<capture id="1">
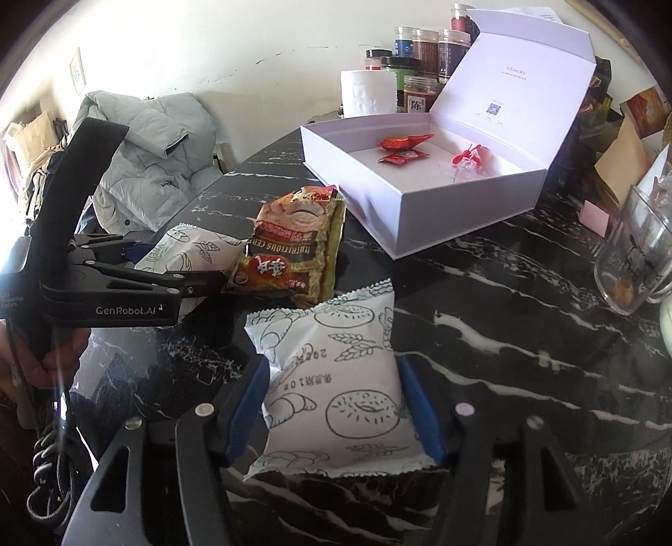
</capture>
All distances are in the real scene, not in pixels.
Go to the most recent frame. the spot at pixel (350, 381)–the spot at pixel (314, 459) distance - 3.5 cm
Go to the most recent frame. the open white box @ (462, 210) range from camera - 18.8 cm
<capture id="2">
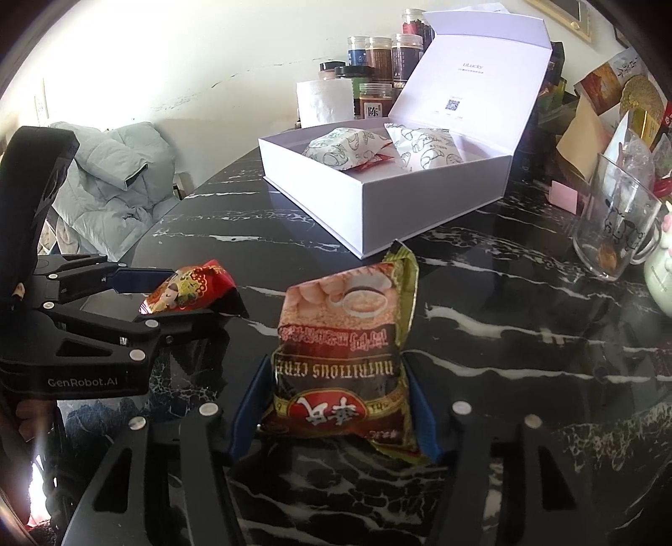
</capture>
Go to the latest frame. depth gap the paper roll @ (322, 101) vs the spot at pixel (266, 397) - 21.2 cm
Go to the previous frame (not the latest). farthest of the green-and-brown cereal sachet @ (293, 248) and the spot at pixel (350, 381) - The green-and-brown cereal sachet @ (293, 248)
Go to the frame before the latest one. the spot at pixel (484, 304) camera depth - 16.4 cm
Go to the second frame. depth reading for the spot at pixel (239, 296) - 17.0 cm
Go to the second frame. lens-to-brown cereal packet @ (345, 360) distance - 9.4 cm
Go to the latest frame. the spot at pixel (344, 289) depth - 10.9 cm
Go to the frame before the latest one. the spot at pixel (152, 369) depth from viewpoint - 15.0 cm
